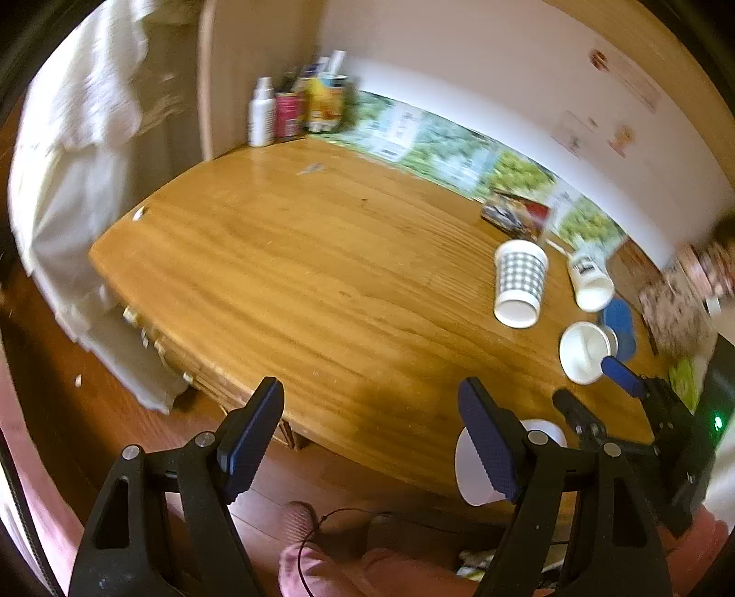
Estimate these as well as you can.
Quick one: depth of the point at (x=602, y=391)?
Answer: Around 28 centimeters.
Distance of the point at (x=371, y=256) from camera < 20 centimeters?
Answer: No.
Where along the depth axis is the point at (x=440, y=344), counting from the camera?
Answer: Around 27 centimeters.
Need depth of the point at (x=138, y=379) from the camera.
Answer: Around 54 centimeters.
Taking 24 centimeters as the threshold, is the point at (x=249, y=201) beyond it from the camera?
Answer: Yes.
